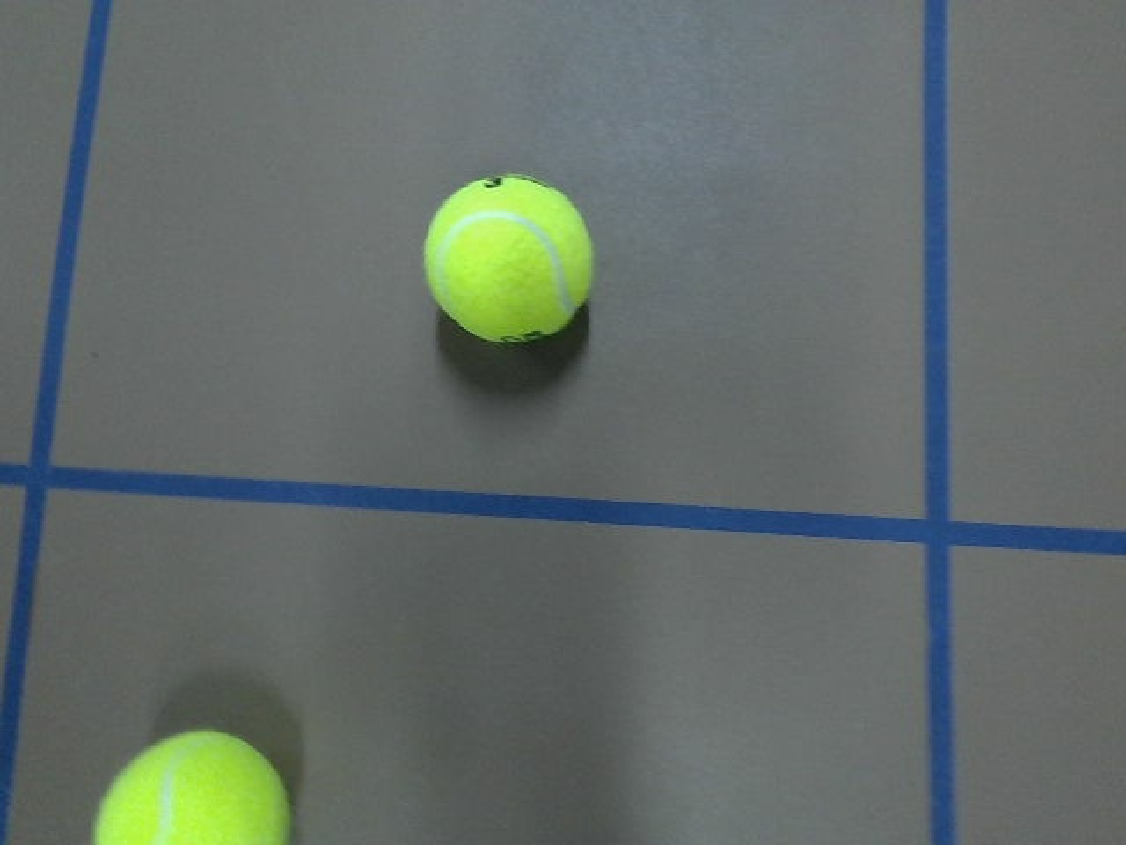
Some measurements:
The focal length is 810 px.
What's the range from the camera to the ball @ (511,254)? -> about 31.0 cm
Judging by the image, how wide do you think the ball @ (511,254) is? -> about 6.7 cm
